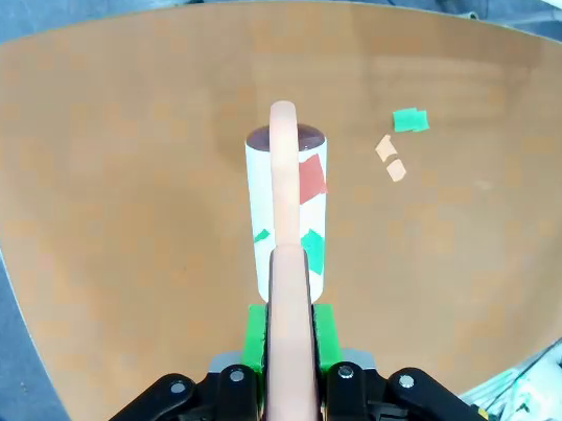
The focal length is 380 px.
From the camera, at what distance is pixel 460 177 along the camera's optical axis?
441mm

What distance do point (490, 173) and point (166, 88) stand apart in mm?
411

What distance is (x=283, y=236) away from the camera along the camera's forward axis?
15.0cm

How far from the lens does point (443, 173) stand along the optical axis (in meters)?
0.432

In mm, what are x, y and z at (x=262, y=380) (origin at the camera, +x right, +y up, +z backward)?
(-6, -52, -108)

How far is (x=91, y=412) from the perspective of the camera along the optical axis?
0.377 m

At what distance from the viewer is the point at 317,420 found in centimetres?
9.6

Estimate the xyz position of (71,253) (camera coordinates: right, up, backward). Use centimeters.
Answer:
(-20.7, -4.1, -33.3)

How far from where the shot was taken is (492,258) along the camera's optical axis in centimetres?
49.3

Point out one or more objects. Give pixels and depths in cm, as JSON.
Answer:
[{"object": "roller", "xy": [287, 205], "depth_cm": 14.7}, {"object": "table", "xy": [142, 158], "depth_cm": 33.4}, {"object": "scraps", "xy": [385, 148], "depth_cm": 40.2}]

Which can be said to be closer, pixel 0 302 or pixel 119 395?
pixel 119 395

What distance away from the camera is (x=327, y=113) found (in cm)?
37.4

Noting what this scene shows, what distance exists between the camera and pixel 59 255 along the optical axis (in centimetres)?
33.0

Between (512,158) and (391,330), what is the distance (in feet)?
0.968

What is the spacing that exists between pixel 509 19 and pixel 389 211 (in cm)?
152.9

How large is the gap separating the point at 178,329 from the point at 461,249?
1.222 ft

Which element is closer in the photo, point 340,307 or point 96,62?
point 96,62
